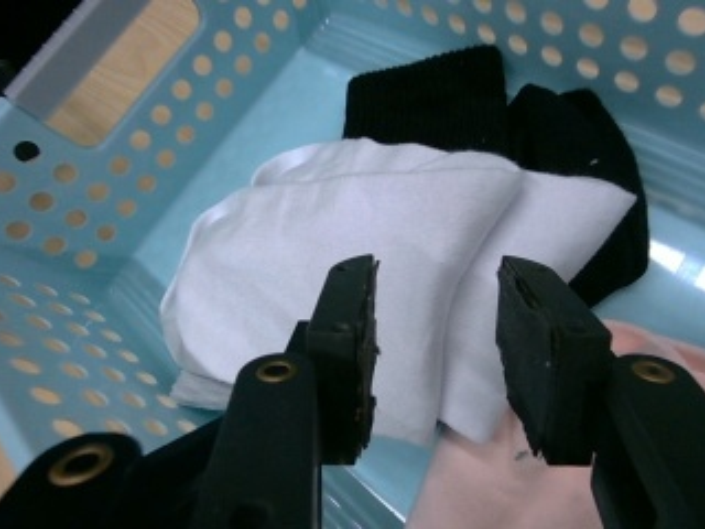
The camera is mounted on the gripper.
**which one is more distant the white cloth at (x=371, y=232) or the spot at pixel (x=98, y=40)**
spot at pixel (x=98, y=40)

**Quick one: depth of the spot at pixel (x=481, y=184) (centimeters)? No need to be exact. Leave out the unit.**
14

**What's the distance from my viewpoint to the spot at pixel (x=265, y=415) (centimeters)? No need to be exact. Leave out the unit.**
6

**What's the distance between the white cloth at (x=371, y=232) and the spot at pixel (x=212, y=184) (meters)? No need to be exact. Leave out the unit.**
0.12

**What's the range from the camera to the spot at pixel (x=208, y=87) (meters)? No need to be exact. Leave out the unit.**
0.23

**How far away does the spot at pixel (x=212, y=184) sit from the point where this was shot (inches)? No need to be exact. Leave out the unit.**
10

